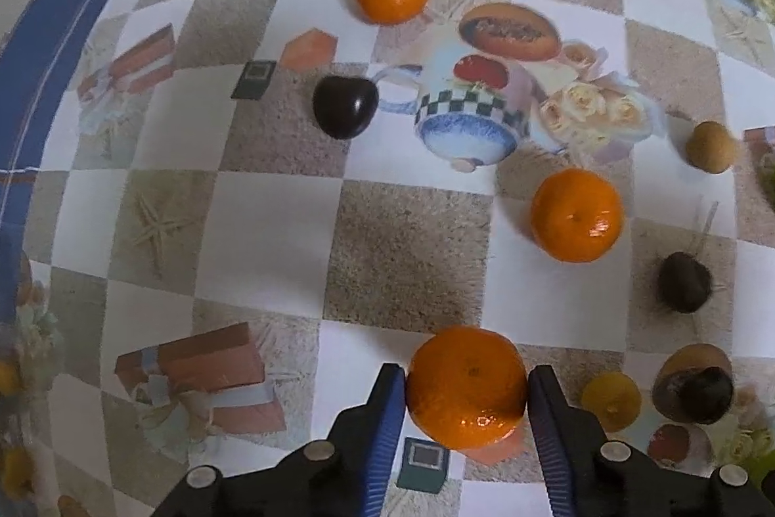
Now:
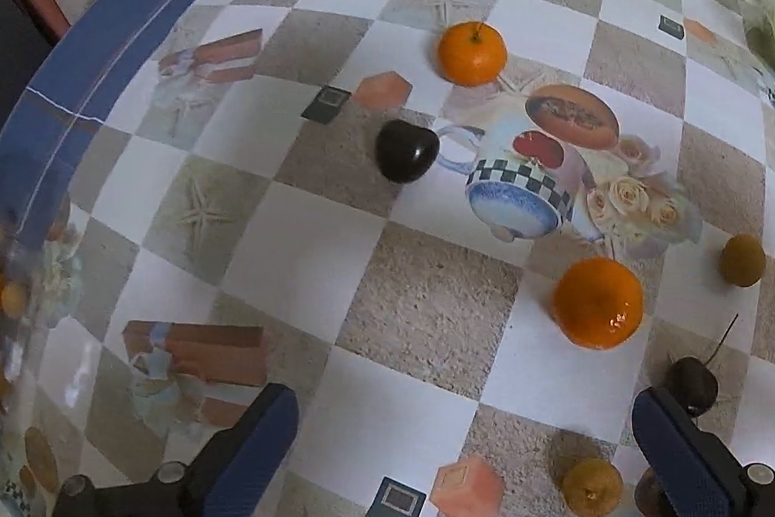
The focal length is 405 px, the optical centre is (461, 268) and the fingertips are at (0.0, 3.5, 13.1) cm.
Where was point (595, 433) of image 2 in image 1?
[600, 346]
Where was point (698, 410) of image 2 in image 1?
[695, 304]
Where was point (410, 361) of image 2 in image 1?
[401, 316]
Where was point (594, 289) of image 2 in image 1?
[568, 202]
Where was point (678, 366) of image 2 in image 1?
[669, 263]
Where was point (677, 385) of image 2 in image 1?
[671, 282]
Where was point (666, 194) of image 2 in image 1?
[621, 93]
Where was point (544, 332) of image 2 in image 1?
[527, 255]
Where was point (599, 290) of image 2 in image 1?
[573, 202]
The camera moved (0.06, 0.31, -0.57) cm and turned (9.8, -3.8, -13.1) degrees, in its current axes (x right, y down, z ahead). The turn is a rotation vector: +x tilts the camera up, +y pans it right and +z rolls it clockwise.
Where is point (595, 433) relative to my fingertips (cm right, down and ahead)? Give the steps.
Same point in image 1: (600, 346)
Lens distortion: too large to triangulate
Depth ≈ 16.1 cm
Right of the camera ≈ 5.9 cm
Down from the camera ≈ 7.3 cm
Offset = (right, down, depth) - fingertips = (5.9, 7.3, 16.1) - (0.0, 3.5, 13.1) = (5.9, 3.8, 3.0) cm
Would closing now pinch that exact spot? no
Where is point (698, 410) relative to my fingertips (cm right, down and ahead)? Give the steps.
Same point in image 1: (695, 304)
Lens distortion: too large to triangulate
Depth ≈ 14.7 cm
Right of the camera ≈ 10.3 cm
Down from the camera ≈ 6.2 cm
Offset = (right, down, depth) - fingertips = (10.3, 6.2, 14.7) - (0.0, 3.5, 13.1) = (10.3, 2.7, 1.6) cm
Would closing now pinch that exact spot? no
